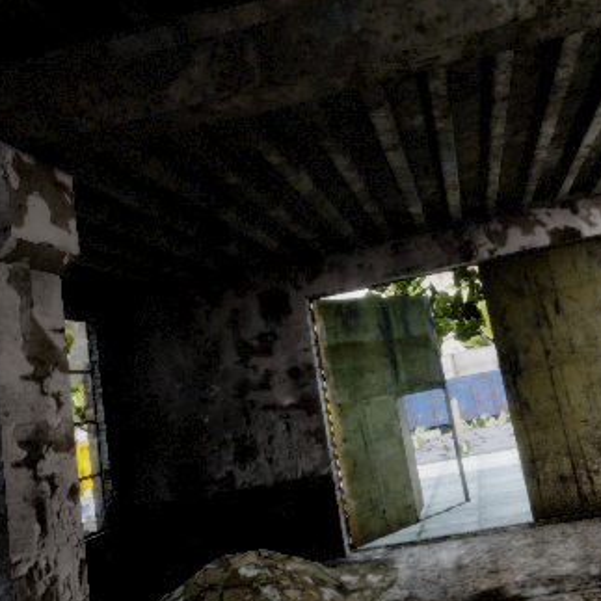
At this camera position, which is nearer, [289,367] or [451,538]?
[451,538]

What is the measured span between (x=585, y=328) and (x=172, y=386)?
6.47 metres

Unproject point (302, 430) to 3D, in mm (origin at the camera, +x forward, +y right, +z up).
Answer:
(9185, 100, -1960)

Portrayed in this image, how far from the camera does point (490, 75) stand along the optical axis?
4550 millimetres

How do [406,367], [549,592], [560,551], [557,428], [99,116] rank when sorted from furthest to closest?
[406,367], [557,428], [560,551], [549,592], [99,116]

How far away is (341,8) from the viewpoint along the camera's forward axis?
3.04m

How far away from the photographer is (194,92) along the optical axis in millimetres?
3315

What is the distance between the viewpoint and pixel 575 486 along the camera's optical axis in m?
8.19

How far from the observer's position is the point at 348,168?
19.8ft

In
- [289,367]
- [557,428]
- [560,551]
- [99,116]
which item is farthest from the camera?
[289,367]

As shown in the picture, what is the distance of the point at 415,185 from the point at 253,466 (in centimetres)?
496

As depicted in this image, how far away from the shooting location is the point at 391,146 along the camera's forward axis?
5607 mm

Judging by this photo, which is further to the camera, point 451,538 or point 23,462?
point 451,538

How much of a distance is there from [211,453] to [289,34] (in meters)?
7.55

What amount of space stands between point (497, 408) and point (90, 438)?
21632mm

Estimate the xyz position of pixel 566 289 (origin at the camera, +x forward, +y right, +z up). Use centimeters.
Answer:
(853, 406, 17)

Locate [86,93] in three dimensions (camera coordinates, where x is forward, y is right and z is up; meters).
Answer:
(3.45, -1.14, 1.14)

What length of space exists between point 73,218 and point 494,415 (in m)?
26.4

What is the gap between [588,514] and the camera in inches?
317

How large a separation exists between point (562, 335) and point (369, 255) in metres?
3.18

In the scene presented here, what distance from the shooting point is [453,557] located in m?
7.59

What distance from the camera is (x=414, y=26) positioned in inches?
117

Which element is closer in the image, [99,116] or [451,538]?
[99,116]
